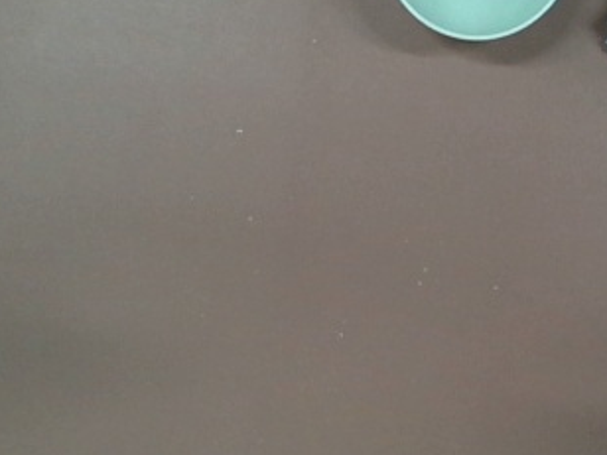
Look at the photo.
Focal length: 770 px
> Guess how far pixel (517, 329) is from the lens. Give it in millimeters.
about 537 mm
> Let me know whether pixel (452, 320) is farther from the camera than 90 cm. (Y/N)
N
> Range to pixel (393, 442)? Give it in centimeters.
about 56.4 cm
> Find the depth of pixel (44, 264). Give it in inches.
about 23.6 in
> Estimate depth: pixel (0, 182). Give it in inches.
about 23.5 in
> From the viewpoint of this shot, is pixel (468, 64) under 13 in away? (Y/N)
N
